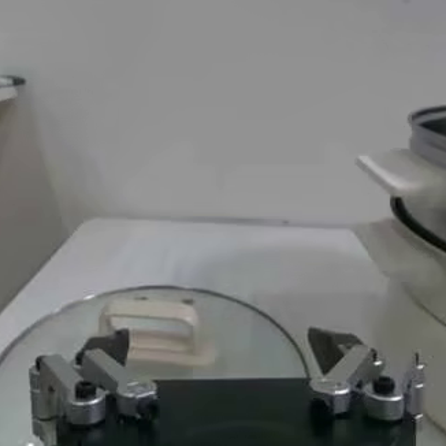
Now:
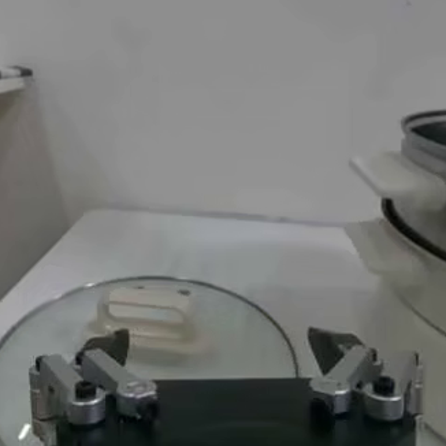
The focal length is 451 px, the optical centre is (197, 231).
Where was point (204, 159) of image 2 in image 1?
[202, 164]
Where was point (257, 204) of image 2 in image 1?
[258, 208]
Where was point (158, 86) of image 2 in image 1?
[153, 91]
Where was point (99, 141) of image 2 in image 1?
[94, 149]
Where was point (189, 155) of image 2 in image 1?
[187, 160]
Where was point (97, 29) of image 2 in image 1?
[90, 35]
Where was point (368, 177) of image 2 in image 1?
[376, 174]
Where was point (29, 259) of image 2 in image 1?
[27, 271]
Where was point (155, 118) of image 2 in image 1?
[151, 124]
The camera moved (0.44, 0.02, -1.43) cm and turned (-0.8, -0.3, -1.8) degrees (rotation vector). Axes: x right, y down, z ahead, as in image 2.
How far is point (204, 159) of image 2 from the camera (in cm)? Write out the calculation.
In image 1: (202, 164)
Lens distortion: small
Without the rotation = (202, 164) rotated by (0.8, 0.3, 1.8) degrees = (207, 158)
Parallax in x = 207 − 204 = 3 px, too small to triangulate
Estimated depth ≈ 70.8 cm
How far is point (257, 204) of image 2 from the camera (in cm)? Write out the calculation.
In image 1: (258, 208)
Lens distortion: small
Without the rotation = (258, 208) rotated by (0.8, 0.3, 1.8) degrees = (261, 204)
Parallax in x = 261 − 257 = 4 px, too small to triangulate
Estimated depth ≈ 72.8 cm
